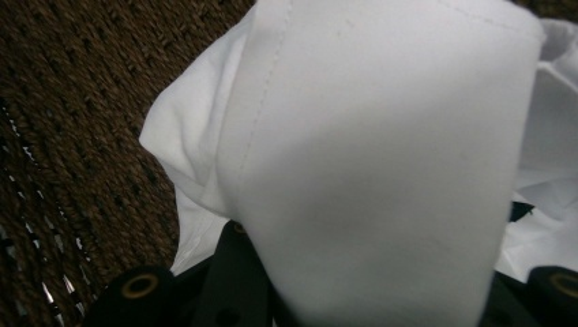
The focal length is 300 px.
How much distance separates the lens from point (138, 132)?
14.9 centimetres

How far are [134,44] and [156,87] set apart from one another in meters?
0.025

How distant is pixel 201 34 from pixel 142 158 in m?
0.068

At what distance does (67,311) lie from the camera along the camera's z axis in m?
0.146

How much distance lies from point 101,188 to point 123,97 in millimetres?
48

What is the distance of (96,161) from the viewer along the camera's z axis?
0.151 metres

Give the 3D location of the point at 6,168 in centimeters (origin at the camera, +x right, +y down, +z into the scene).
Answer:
(-13.9, 0.2, 14.4)

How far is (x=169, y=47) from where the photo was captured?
0.147 m

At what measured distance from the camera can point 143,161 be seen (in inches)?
5.86

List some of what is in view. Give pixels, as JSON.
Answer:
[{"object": "white cloth", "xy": [382, 157]}]

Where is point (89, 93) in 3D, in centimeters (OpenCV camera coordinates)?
(-10.3, -3.6, 15.1)

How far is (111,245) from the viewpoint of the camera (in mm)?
150

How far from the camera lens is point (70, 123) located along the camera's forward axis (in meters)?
0.152

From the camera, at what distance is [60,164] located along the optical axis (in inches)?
6.01

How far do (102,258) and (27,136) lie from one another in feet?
0.246
